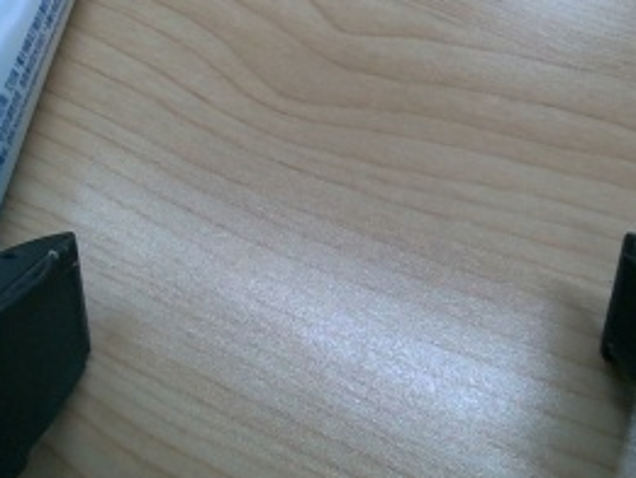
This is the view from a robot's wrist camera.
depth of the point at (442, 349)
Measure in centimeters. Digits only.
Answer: 10.0
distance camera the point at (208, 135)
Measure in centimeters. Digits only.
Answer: 11.8
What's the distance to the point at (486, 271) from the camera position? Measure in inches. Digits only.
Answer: 4.2
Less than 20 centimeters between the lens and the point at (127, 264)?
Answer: yes
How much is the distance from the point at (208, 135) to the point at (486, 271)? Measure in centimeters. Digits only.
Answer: 6.6
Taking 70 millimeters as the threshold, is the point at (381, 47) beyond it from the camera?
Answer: yes
